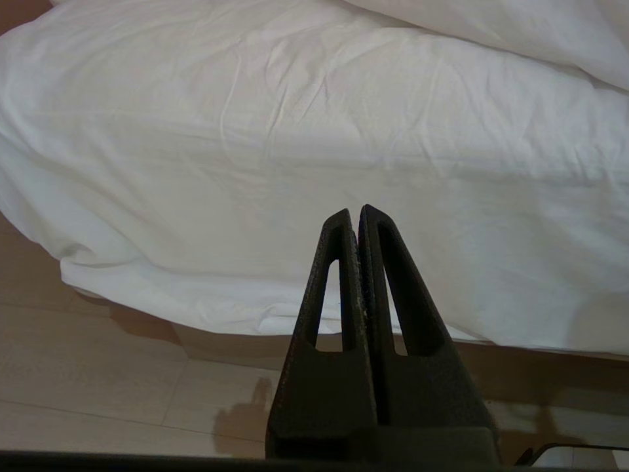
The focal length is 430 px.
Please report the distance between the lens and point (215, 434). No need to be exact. around 72 cm
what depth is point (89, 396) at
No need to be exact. around 78 cm
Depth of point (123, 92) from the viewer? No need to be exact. around 42 cm
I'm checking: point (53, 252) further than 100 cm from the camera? no
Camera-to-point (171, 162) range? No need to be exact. around 43 cm
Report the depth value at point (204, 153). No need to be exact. around 41 cm
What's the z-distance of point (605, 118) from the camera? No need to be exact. around 36 cm
